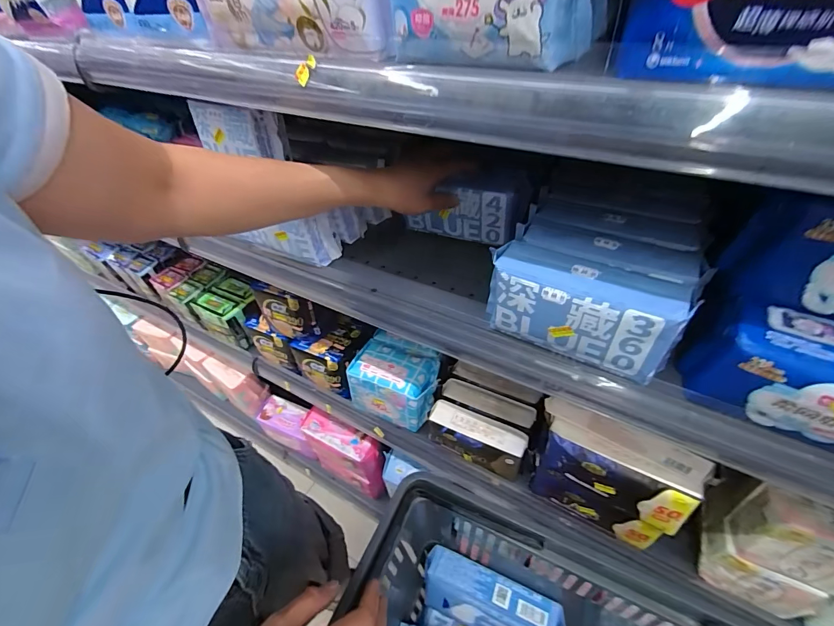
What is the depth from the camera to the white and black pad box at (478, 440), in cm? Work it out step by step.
Edge pixels: (428, 419), (523, 458)
Physical size across the line of sight ≈ 16.3 cm
Apparent size = √((523 - 428)² + (458 - 419)²) = 103 px
Focal length ≈ 380 px
Depth = focal length · physical size / apparent size = 380 · 16.3 / 103 = 60.1 cm
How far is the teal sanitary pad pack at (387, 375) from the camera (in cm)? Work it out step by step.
Edge pixels: (348, 366), (433, 403)
Physical size across the line of sight ≈ 16.7 cm
Apparent size = √((433 - 348)² + (403 - 366)²) = 93 px
Depth = focal length · physical size / apparent size = 380 · 16.7 / 93 = 68.2 cm
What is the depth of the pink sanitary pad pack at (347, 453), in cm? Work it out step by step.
Edge pixels: (301, 425), (382, 474)
Physical size across the line of sight ≈ 22.5 cm
Apparent size = √((382 - 301)² + (474 - 425)²) = 95 px
Depth = focal length · physical size / apparent size = 380 · 22.5 / 95 = 90.0 cm
